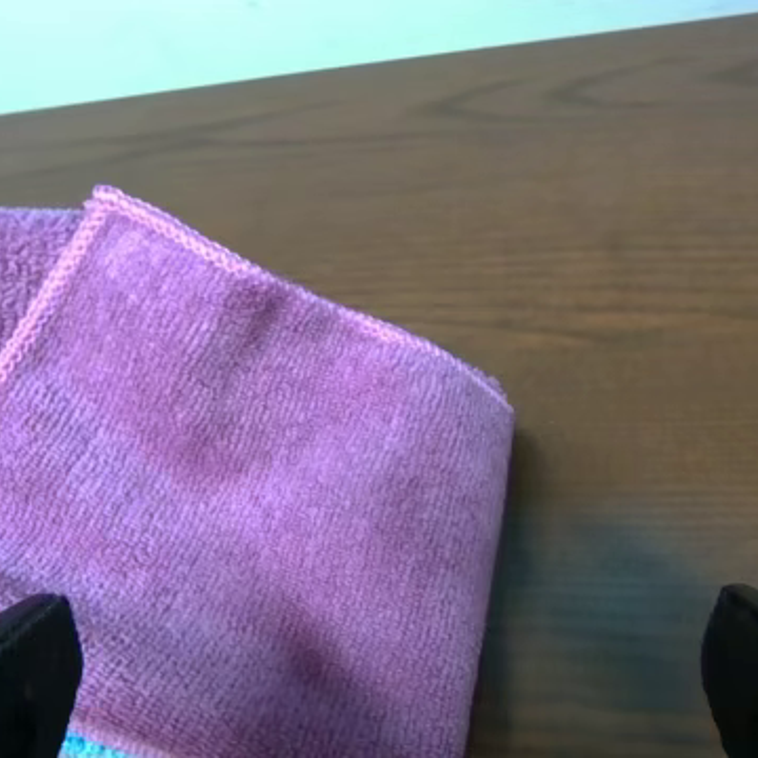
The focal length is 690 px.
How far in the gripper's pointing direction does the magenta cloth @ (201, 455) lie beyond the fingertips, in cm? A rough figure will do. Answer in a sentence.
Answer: The forward distance from the fingertips along the gripper's pointing direction to the magenta cloth @ (201, 455) is 8 centimetres.
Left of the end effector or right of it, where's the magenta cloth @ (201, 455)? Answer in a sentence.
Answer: Relative to my fingers, the magenta cloth @ (201, 455) is on my left.
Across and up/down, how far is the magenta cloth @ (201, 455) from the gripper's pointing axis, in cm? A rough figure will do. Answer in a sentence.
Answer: The alignment correction needed for the magenta cloth @ (201, 455) in gripper coordinates is 4 centimetres to the left and 2 centimetres down.
